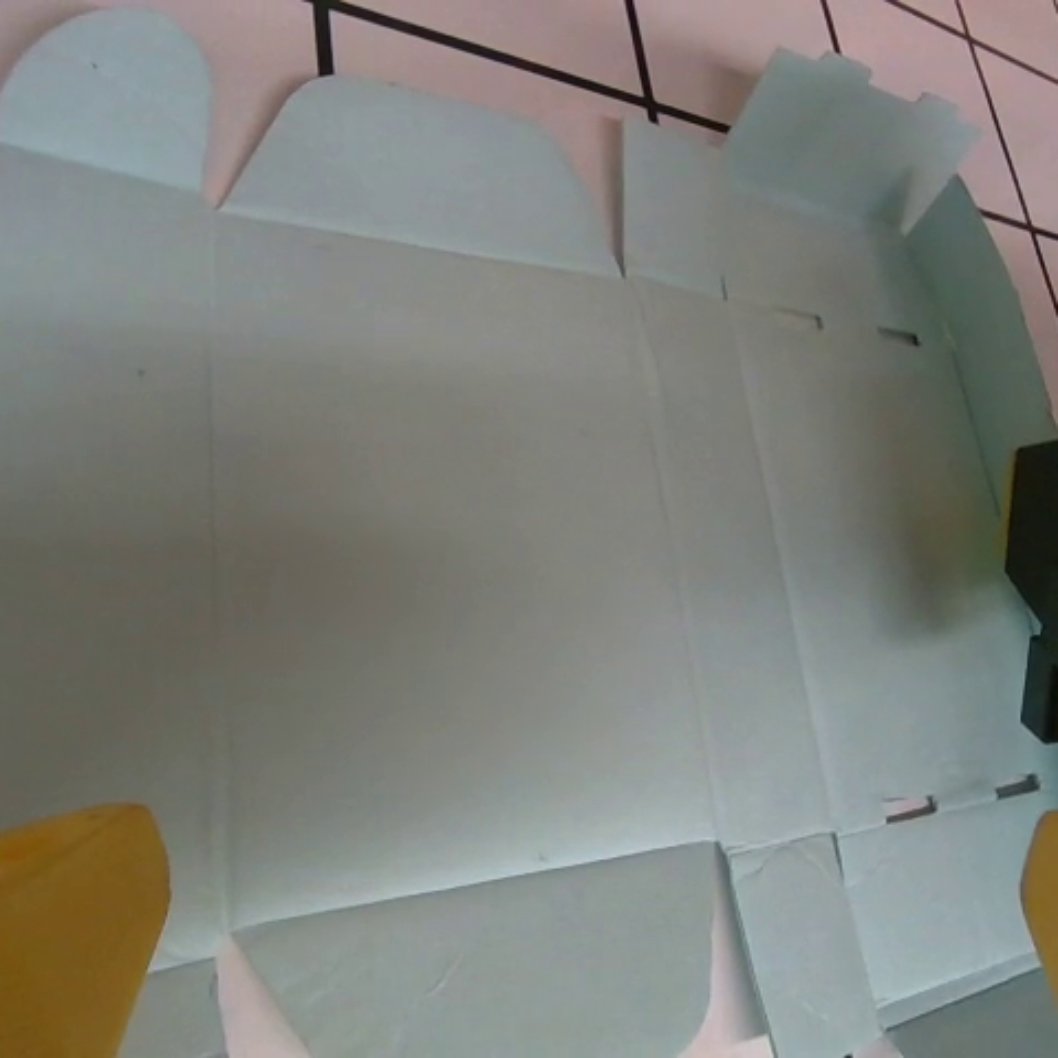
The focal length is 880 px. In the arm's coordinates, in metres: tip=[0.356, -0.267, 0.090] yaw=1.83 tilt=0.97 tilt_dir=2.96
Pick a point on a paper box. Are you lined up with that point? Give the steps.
Paper box: at (435, 574)
Where the gripper would land if it went straight down: (359, 864)
Offset right in the image ≈ 0.011 m
Offset up in the image ≈ 0.057 m
Image right, in the arm's axes = (cos(yaw), sin(yaw)) = (cos(1.83), sin(1.83)) = (-0.256, 0.967)
Image up, in the arm's axes = (-sin(yaw), cos(yaw)) = (-0.967, -0.256)
Move = offset right × image right + offset up × image up = 0.011 × (-0.256, 0.967) + 0.057 × (-0.967, -0.256) = (-0.058, -0.004) m
Target = tip + move = (0.356, -0.267) + (-0.058, -0.004) = (0.298, -0.271) m
Distance to move = √((-0.058)² + (-0.004)²) = 0.058 m
Lined up (within 0.02 m)? 0.058 ≥ 0.02, so no
